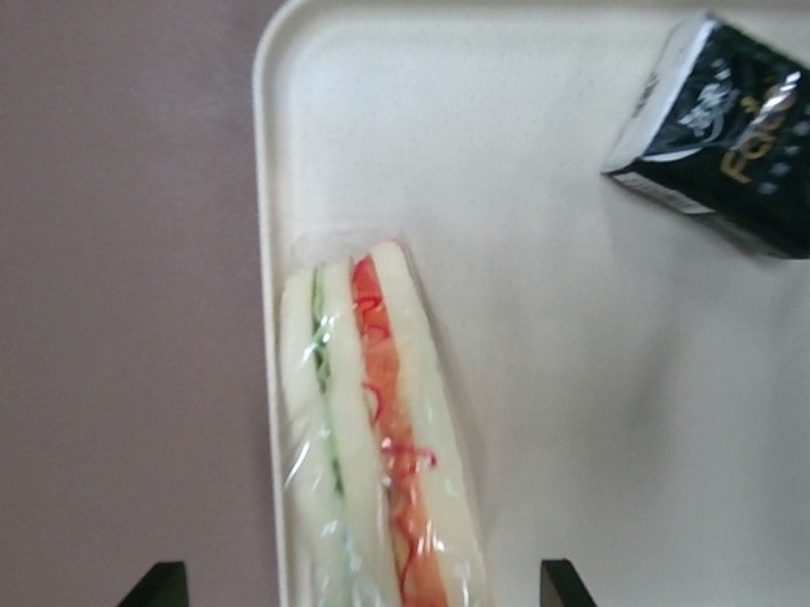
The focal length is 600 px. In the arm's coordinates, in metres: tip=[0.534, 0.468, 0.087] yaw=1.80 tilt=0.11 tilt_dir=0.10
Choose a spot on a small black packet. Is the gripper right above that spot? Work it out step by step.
Small black packet: pixel (754, 145)
Where the gripper would land: (371, 552)
Offset right in the image ≈ 0.122 m
Offset up in the image ≈ 0.107 m
Image right, in the arm's axes = (cos(yaw), sin(yaw)) = (cos(1.80), sin(1.80)) = (-0.227, 0.974)
Image up, in the arm's axes = (-sin(yaw), cos(yaw)) = (-0.974, -0.227)
Move = offset right × image right + offset up × image up = 0.122 × (-0.227, 0.974) + 0.107 × (-0.974, -0.227) = (-0.132, 0.095) m
New position = tip + move = (0.534, 0.468) + (-0.132, 0.095) = (0.402, 0.563) m
Distance to move = √((-0.132)² + 0.095²) = 0.163 m
Lined up (within 0.02 m)? 0.163 ≥ 0.02, so no
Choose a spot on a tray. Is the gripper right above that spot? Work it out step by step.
Tray: pixel (661, 386)
Where the gripper would land: (371, 552)
Offset right in the image ≈ 0.109 m
Offset up in the image ≈ 0.021 m
Image right, in the arm's axes = (cos(yaw), sin(yaw)) = (cos(1.80), sin(1.80)) = (-0.227, 0.974)
Image up, in the arm's axes = (-sin(yaw), cos(yaw)) = (-0.974, -0.227)
Move = offset right × image right + offset up × image up = 0.109 × (-0.227, 0.974) + 0.021 × (-0.974, -0.227) = (-0.045, 0.101) m
New position = tip + move = (0.534, 0.468) + (-0.045, 0.101) = (0.489, 0.569) m
Distance to move = √((-0.045)² + 0.101²) = 0.111 m
Lined up (within 0.02 m)? 0.111 ≥ 0.02, so no
